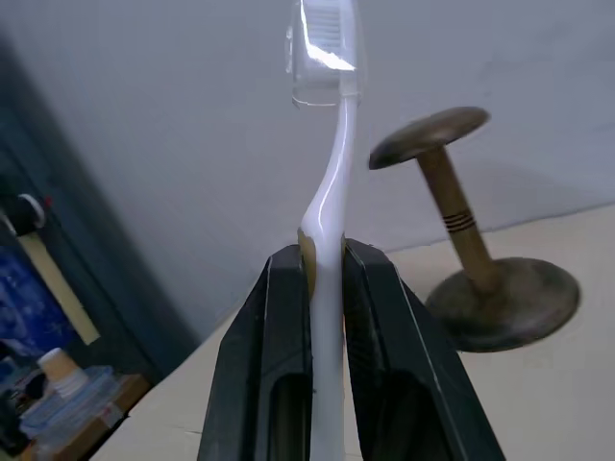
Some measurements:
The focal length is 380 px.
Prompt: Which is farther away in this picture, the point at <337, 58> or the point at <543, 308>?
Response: point at <543, 308>

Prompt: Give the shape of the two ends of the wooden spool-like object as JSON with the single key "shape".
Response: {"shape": "round disc"}

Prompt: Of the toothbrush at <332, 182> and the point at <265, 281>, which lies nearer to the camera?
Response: point at <265, 281>

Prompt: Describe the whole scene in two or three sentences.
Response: A dark two-fingered gripper holds a white toothbrush upright, with a clear plastic cover over its bristles. Behind it, a wooden spool-like object with two round ends rests on a pale surface against a plain light wall. Assorted items, including something blue and a clear container, are blurred at the left edge.

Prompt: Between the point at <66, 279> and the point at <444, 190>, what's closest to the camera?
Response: point at <444, 190>

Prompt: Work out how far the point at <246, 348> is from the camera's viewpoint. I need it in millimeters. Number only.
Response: 63

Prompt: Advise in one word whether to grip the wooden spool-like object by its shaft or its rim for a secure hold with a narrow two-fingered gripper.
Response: Shaft

